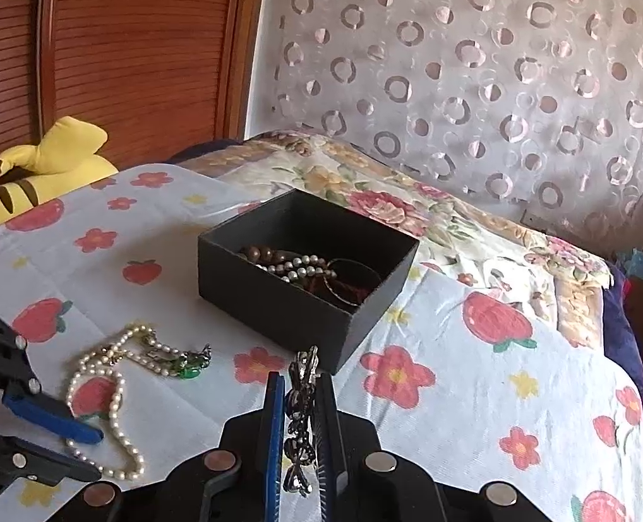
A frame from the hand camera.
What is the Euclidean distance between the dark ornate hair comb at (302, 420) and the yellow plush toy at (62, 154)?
About 753mm
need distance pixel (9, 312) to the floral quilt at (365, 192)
About 1102mm
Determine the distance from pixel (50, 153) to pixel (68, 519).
About 763mm
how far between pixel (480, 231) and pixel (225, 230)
About 1068mm
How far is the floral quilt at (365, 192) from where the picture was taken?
About 1237mm
